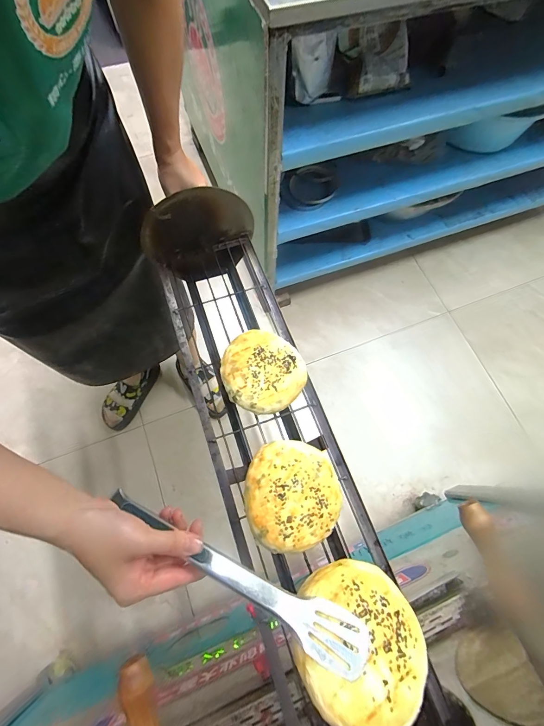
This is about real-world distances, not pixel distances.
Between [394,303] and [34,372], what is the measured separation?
1.34m

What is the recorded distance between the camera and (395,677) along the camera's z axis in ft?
0.87

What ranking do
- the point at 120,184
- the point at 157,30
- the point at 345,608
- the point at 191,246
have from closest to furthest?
the point at 345,608 < the point at 157,30 < the point at 120,184 < the point at 191,246

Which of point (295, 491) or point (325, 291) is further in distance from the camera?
point (325, 291)

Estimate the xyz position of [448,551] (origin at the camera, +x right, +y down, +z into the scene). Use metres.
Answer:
(0.313, 0.334, 0.578)

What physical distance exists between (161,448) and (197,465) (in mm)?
130

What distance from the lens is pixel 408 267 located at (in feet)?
4.40

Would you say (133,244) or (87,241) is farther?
(133,244)

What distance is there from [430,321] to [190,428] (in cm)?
97.8

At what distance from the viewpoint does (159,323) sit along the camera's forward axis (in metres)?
0.70

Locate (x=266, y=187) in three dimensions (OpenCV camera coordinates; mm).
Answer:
(-12, -389, 725)

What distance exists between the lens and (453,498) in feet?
2.88

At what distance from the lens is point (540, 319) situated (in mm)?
1243

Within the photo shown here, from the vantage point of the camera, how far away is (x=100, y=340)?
0.63 metres

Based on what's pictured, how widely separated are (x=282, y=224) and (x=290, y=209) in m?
0.04

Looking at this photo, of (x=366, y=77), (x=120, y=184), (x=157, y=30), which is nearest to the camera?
(x=157, y=30)

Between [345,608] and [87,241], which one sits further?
[87,241]

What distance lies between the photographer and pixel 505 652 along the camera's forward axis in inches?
13.83

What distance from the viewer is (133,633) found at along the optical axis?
0.89 metres

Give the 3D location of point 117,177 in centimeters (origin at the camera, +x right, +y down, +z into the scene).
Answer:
(-21.8, -26.2, 45.9)

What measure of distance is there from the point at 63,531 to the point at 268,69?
0.68 meters

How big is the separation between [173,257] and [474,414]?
3.623 feet

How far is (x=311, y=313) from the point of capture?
1.22 m
